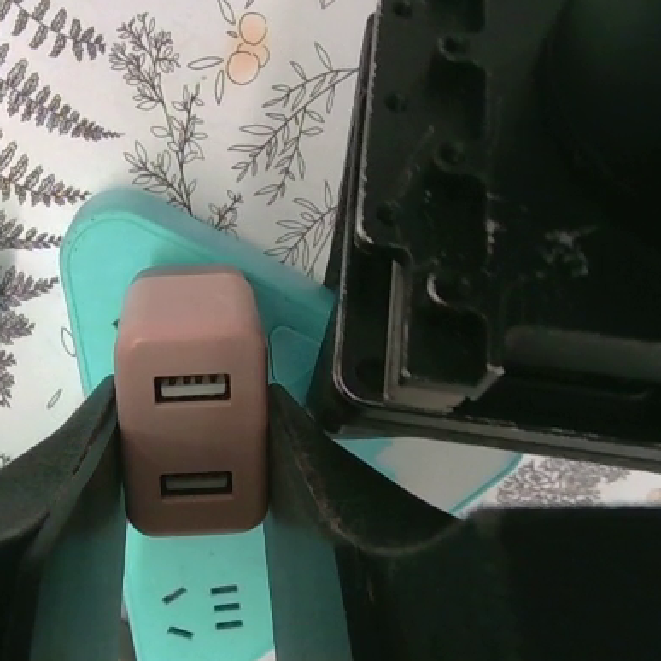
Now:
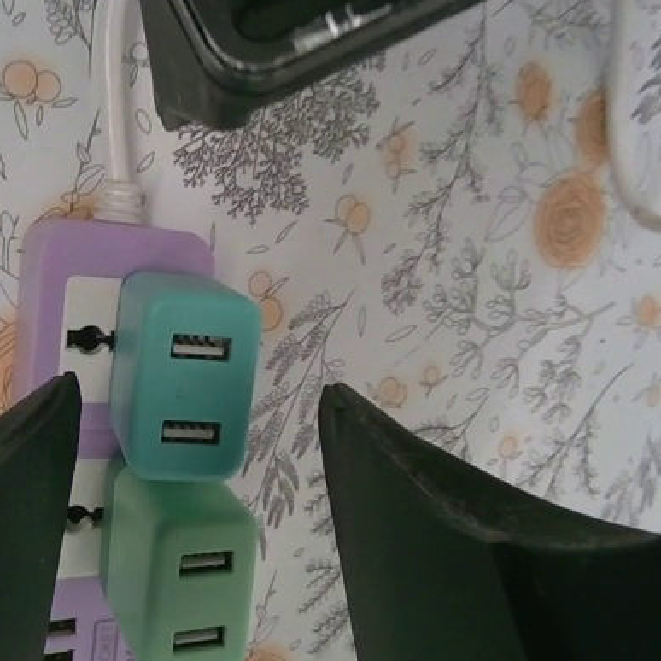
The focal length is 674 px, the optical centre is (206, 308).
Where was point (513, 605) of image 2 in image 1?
on the gripper
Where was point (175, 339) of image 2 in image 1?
moved
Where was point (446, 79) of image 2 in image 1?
out of view
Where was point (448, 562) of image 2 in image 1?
on the gripper
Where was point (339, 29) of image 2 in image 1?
moved
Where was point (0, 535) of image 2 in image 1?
on the gripper
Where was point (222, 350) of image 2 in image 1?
moved
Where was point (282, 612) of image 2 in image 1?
hidden
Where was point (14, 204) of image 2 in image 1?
out of view
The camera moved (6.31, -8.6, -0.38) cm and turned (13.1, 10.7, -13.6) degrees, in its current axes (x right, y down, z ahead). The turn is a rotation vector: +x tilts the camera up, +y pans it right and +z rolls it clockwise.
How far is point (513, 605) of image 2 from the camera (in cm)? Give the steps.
Match in image 1: it moves with the camera, so can't triangulate
Estimated depth ~ 5.5 cm
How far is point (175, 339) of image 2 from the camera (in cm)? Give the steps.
Match in image 1: it moved, so can't triangulate
Estimated depth ~ 13.7 cm
